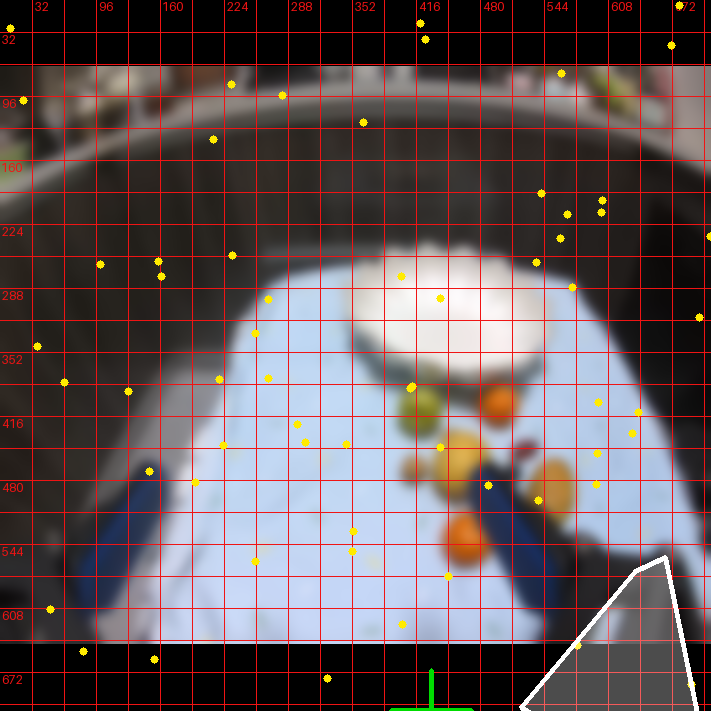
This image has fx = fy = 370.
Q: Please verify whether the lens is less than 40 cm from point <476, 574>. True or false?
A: true
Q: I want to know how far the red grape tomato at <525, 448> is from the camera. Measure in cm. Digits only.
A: 34
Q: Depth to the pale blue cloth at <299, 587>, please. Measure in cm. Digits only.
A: 26
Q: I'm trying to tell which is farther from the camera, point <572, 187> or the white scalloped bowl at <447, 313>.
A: point <572, 187>
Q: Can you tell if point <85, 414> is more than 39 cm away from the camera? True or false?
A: true
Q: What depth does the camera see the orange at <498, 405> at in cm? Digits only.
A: 37
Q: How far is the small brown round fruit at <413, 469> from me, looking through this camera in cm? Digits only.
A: 32
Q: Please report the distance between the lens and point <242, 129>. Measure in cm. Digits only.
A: 65
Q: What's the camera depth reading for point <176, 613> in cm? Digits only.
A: 22
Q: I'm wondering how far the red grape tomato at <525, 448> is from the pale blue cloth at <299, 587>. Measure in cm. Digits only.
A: 25
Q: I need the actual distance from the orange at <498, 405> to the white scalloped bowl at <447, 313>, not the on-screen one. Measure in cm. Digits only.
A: 20
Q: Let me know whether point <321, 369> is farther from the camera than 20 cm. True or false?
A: true
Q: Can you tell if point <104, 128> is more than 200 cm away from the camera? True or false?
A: false
